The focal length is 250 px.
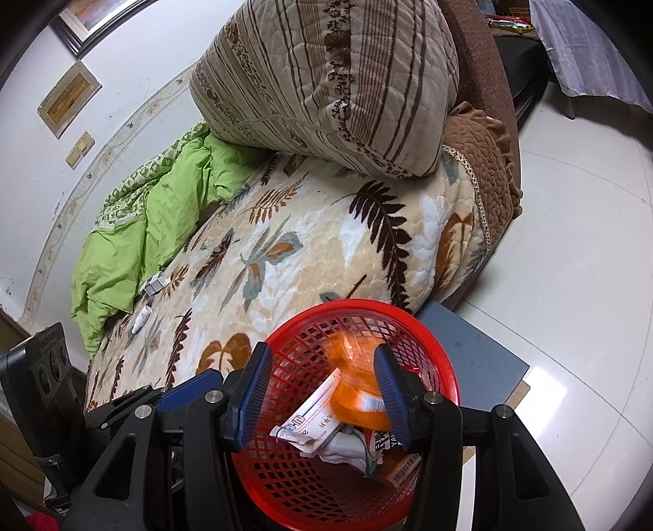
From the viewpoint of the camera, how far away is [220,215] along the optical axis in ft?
2.29

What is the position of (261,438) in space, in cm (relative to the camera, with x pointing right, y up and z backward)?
(-6.2, -16.2, -21.8)

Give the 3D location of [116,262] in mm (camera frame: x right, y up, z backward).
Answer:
(-731, 70, -665)

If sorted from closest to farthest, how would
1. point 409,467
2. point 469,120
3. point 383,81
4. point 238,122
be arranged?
point 383,81 < point 409,467 < point 469,120 < point 238,122

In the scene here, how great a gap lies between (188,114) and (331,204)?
1.01 m

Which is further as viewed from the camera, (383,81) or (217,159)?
(217,159)

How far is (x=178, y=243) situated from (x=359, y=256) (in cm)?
69.8

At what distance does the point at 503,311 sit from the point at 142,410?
685 mm

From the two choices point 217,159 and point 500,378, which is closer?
point 500,378

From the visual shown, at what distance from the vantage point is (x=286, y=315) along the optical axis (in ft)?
0.93

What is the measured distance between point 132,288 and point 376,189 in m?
0.84

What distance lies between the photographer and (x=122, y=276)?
66.6 centimetres

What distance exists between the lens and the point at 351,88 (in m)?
0.19

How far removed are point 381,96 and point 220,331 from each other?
1.111ft

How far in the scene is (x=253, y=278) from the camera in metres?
0.35

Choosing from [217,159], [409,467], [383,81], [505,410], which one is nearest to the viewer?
[505,410]

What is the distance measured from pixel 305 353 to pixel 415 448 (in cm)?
21.1

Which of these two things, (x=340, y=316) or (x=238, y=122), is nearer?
(x=340, y=316)

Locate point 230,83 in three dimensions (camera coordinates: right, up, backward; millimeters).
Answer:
(-193, 419, -379)

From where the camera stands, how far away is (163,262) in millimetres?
736

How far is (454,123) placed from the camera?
30.6 cm

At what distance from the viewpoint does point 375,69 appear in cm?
16.2

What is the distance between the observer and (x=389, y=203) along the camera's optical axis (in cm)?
29.5
